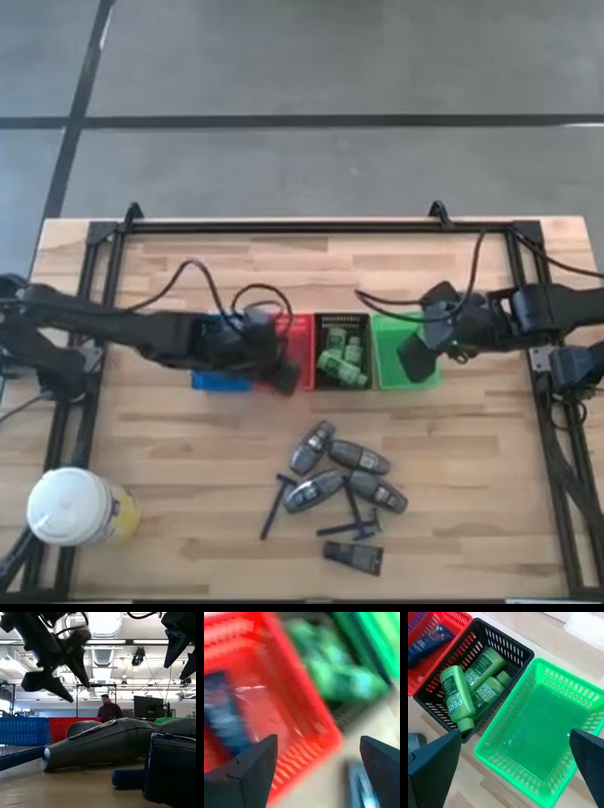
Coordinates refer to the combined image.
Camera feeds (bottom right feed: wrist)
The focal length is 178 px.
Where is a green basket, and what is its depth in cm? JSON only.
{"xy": [585, 693], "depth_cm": 22.7}
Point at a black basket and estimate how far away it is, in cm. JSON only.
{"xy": [509, 644], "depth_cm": 25.6}
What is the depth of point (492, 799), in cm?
26.2
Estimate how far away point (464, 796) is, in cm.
27.1
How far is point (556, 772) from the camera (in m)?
0.241
